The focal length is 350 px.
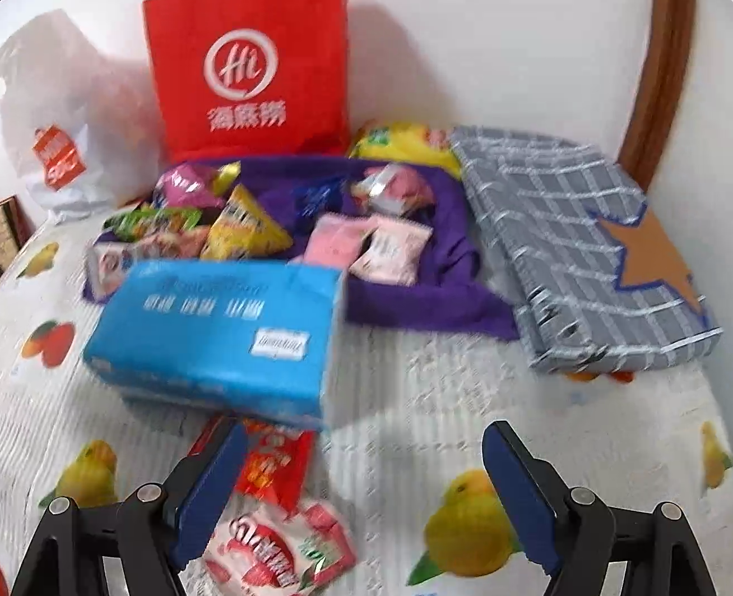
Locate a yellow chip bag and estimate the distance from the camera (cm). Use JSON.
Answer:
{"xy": [403, 140], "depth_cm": 39.2}

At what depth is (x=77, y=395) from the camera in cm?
18.9

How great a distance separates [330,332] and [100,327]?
5.74 inches

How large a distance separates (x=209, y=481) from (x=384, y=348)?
0.551 ft

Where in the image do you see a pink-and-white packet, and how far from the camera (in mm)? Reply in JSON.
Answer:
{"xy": [279, 555], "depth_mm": 121}

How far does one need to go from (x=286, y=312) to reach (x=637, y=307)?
0.302m

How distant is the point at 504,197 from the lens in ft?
0.935

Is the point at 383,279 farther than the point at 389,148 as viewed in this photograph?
No

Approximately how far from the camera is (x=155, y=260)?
20.6 centimetres

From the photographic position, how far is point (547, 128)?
442 millimetres

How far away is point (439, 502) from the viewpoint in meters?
0.162

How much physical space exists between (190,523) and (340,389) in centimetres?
15.2

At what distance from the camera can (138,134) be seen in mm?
341

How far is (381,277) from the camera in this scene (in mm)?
263

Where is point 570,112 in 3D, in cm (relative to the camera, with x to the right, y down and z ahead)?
(31.7, -30.1, 41.7)

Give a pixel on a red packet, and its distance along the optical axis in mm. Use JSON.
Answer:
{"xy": [274, 465], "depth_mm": 152}

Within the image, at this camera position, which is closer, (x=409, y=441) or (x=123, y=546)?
(x=123, y=546)

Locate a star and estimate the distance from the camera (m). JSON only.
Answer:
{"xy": [650, 250], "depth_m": 0.288}

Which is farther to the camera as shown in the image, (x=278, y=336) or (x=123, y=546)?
(x=278, y=336)

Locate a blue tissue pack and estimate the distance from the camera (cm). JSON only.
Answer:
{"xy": [223, 331], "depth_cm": 16.6}

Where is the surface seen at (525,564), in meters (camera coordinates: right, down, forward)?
(0.088, 0.142, 0.131)

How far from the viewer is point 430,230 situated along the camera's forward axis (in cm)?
30.4
